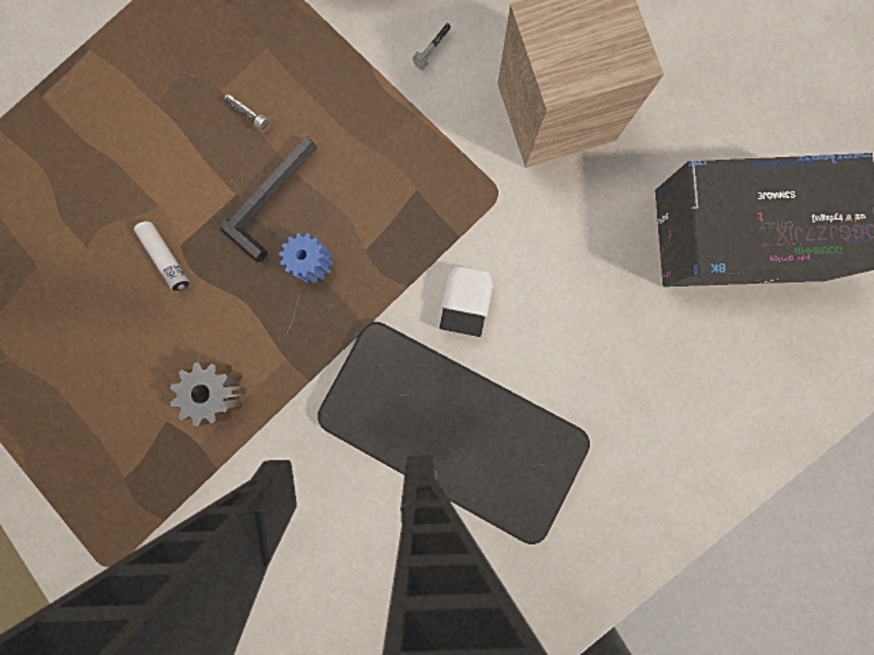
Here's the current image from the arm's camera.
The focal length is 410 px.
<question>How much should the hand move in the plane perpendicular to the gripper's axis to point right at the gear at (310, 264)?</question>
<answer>Pointing the fingers straight at the gear at (310, 264) calls for a shift of 1.7 inches to the left and 2.0 inches up.</answer>
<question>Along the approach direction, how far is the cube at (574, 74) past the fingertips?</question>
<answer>Counting only the direction the gripper points, the cube at (574, 74) is ahead of the jaw tips by 4.3 inches.</answer>
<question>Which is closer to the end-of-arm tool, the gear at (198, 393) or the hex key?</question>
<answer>Given the gear at (198, 393) and the hex key, the closer one to the gripper is the gear.</answer>
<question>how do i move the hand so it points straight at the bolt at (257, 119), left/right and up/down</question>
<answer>The lateral and vertical move bringing the gripper in line with the bolt at (257, 119) is 3.2 inches to the left and 5.3 inches up.</answer>
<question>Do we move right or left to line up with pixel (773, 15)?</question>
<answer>To reach pixel (773, 15), the hand has to go right.</answer>
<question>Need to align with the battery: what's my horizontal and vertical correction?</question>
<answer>To center the battery on the tool axis, the gripper moves 5.3 inches to the left and 2.2 inches up.</answer>
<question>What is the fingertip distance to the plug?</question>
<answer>The plug is located 5.2 inches from the end effector's fingertips.</answer>
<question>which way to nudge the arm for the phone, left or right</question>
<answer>To line up with the phone, the gripper must shift right.</answer>
